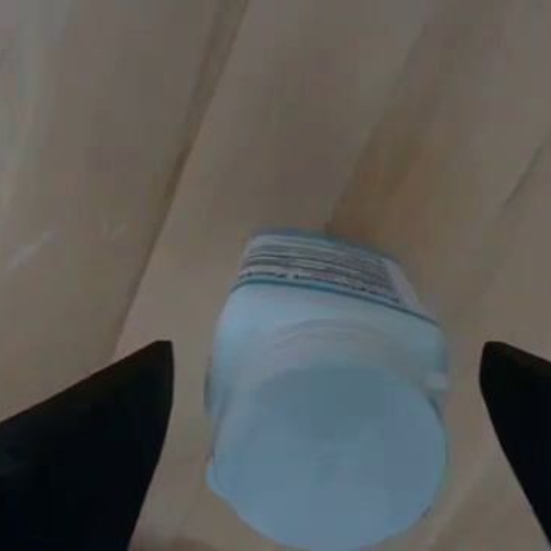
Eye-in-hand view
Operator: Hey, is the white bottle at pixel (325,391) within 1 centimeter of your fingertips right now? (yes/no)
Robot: No.
